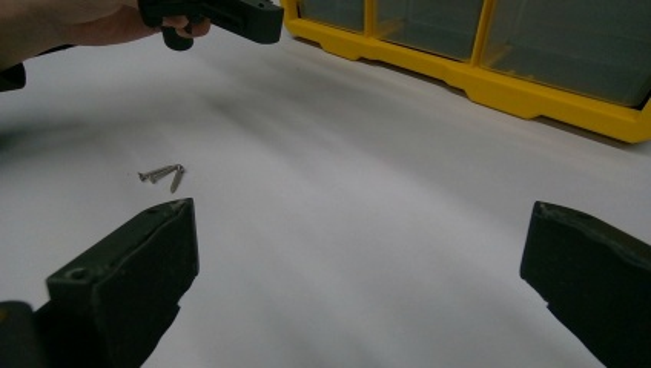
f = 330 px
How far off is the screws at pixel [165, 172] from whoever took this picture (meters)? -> Approx. 0.255 meters.
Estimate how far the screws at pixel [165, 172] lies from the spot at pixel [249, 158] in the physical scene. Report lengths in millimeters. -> Approx. 65 millimeters.
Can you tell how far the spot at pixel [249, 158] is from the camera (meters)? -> Approx. 0.260 meters.
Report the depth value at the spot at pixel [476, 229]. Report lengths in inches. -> Approx. 7.5 inches.
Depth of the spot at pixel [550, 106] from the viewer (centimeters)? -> Approx. 24.9 centimeters.
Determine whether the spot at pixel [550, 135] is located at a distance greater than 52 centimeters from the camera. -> No.
